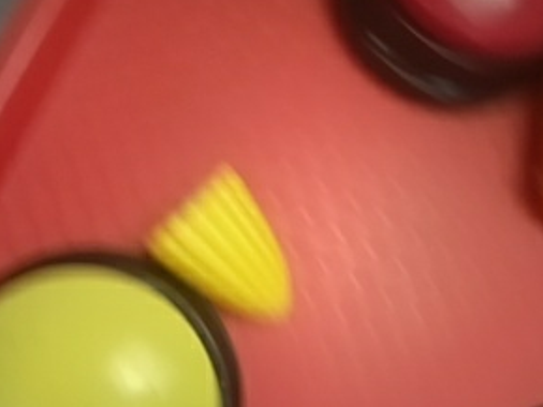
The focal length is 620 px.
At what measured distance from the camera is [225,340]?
169 millimetres

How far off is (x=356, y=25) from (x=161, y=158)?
7.7cm

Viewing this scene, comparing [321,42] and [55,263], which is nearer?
[55,263]

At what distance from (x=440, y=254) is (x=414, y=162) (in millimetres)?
32

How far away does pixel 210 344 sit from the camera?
0.16 metres

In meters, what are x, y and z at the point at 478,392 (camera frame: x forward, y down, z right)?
(0.195, 0.061, 0.068)

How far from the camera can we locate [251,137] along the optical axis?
0.20 metres

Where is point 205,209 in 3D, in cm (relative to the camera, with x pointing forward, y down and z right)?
(16.2, 0.1, -1.7)

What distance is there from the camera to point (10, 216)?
0.18 meters

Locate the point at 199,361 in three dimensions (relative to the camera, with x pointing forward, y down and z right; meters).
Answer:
(0.150, 0.038, -0.018)

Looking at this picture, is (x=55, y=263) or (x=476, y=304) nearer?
(x=55, y=263)

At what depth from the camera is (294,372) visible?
0.19m

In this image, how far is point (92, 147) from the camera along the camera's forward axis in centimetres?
19.2

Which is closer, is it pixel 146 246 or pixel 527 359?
pixel 146 246

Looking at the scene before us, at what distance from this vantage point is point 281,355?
18.8 centimetres

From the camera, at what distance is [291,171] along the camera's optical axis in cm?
20.1

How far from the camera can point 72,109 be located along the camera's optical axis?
0.635ft

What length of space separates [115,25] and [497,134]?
0.432ft

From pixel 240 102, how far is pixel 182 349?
87 millimetres

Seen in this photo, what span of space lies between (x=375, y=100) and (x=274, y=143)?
0.04m

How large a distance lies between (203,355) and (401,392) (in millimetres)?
75
